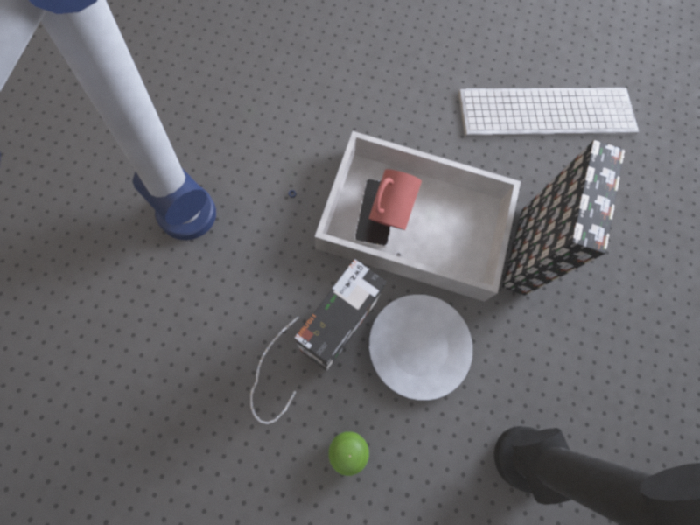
What depth would a depth sensor at the camera report for the box at (566, 220)?
Answer:
Approx. 73.1 cm.
How far does the camera sit from the mug at (395, 199)?
Answer:
Approx. 88.4 cm.
What is the depth value of the plate at (421, 347)?
Answer:
Approx. 89.8 cm.
